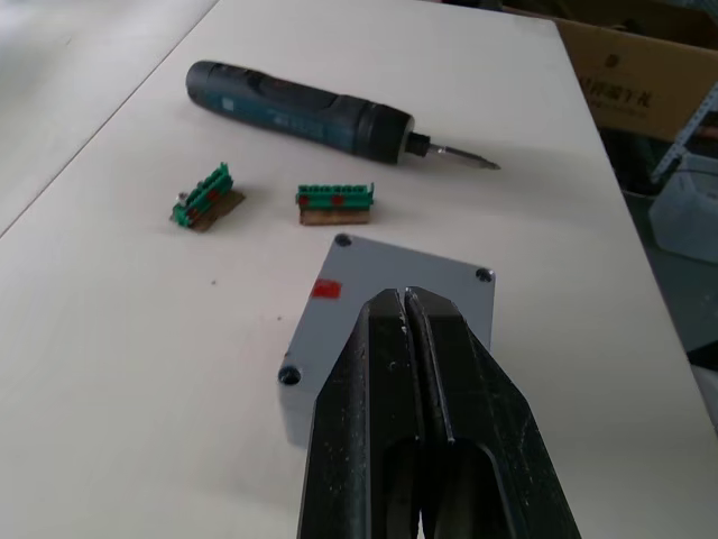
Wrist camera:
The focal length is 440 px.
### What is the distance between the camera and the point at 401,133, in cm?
It's roughly 30.2 cm from the lens.

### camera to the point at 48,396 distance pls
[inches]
About 7.7 in.

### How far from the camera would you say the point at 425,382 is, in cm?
The depth is 6.6 cm.

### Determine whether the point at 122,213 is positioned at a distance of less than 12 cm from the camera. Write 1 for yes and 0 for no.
0

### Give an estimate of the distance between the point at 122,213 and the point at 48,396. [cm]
About 12.0 cm.

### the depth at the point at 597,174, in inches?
13.4 in from the camera.

